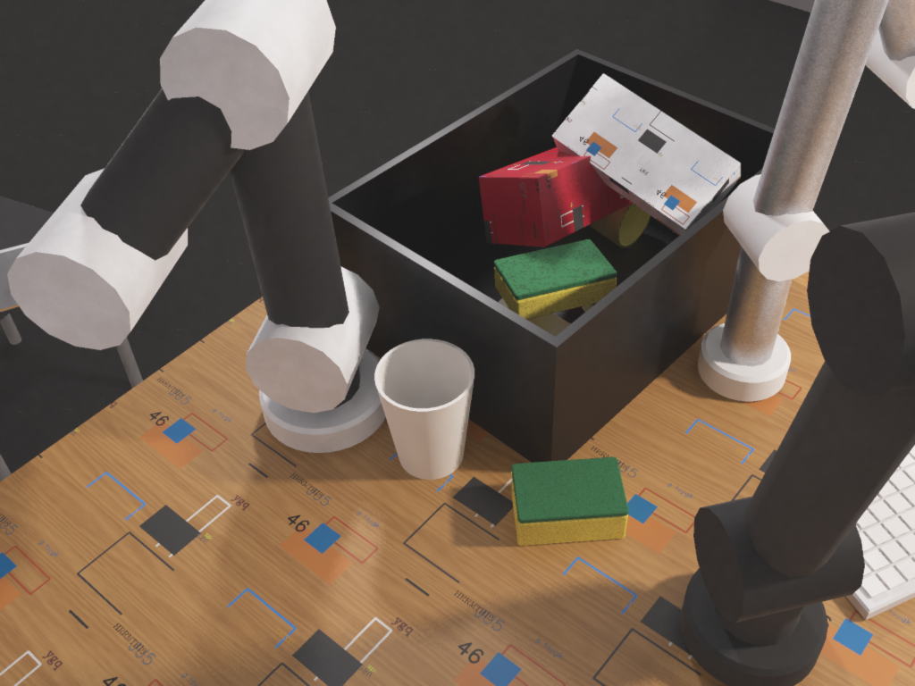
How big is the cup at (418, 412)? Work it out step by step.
Real size ≈ 12.7 cm
Endpoints: (410, 473), (429, 340)
Size in the image = √((429 − 410)² + (473 − 340)²) = 134 px
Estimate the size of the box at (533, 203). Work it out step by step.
Real size ≈ 13.3 cm
Endpoints: (484, 222), (600, 178)
Size in the image = √((600 − 484)² + (222 − 178)²) = 124 px
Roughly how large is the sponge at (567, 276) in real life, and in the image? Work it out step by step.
Real size ≈ 10.8 cm
Endpoints: (499, 292), (611, 266)
Size in the image = √((611 − 499)² + (292 − 266)²) = 115 px
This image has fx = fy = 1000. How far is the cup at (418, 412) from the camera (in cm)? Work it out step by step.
Depth = focal length × real size / size in the image = 1000 × 12.7 / 134 = 94.8 cm
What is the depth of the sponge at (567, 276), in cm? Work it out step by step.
Depth = focal length × real size / size in the image = 1000 × 10.8 / 115 = 93.9 cm
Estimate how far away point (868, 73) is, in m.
3.212
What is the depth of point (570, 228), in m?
1.003
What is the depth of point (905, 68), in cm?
82.0
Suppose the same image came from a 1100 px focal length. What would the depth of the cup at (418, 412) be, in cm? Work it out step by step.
Depth = focal length × real size / size in the image = 1100 × 12.7 / 134 = 104.3 cm
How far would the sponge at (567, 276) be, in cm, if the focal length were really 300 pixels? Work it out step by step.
Depth = focal length × real size / size in the image = 300 × 10.8 / 115 = 28.2 cm
